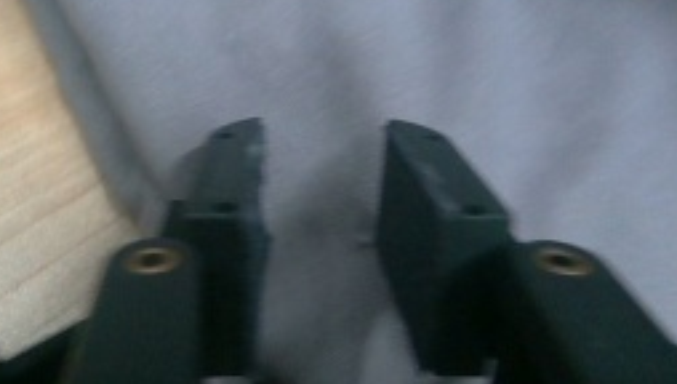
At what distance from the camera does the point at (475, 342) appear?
approx. 82 mm
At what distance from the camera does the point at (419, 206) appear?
approx. 84 mm
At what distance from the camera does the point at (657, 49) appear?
approx. 159 mm
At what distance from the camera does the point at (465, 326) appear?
approx. 82 mm
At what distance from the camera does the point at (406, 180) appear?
approx. 90 mm
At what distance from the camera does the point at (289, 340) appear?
approx. 92 mm
